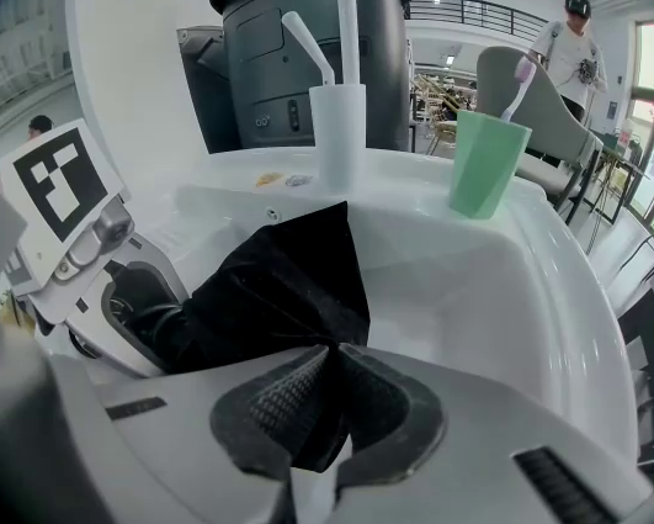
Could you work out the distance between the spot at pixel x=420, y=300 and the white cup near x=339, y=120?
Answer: 22.3 cm
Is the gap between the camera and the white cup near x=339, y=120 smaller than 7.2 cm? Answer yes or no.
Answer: no
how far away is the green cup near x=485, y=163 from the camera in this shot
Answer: 11.0 cm
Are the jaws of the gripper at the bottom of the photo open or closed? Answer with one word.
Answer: Closed
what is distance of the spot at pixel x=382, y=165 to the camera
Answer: 22.2 cm
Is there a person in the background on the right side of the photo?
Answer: Yes, a person in a light top is standing in the background at the upper right.
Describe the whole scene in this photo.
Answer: A gripper reaches over a glossy white sink, with a piece of black fabric hanging between its jaws and a second gripper off to the left. Two cups holding brush-like items stand on the sink's far rim, with a large dark object behind them. In the background, a person stands near a chair in a bright indoor space.
